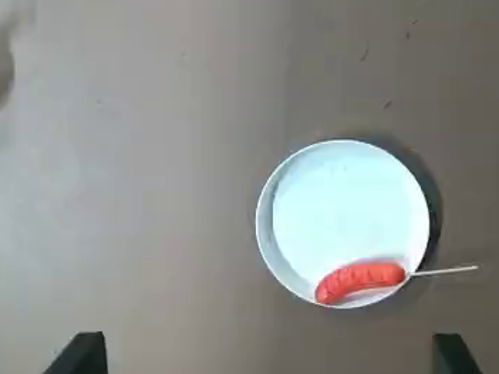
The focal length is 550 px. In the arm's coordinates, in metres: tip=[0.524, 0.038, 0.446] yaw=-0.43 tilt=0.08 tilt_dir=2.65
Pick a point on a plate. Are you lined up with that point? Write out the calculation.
Plate: at (343, 209)
Where the gripper would land: (328, 151)
Error right in the picture ≈ 0.016 m
Error up in the picture ≈ -0.063 m
Picture right, in the arm's axes = (cos(yaw), sin(yaw)) = (cos(-0.43), sin(-0.43)) = (0.909, -0.417)
Picture up, in the arm's axes = (-sin(yaw), cos(yaw)) = (0.417, 0.909)
Move = error right × picture right + error up × picture up = 0.016 × (0.909, -0.417) + (-0.063) × (0.417, 0.909) = (-0.012, -0.064) m
Target = tip + move = (0.524, 0.038) + (-0.012, -0.064) = (0.512, -0.026) m
Distance to move = √((-0.012)² + (-0.064)²) = 0.065 m
Lined up (within 0.02 m)? 0.065 ≥ 0.02, so no
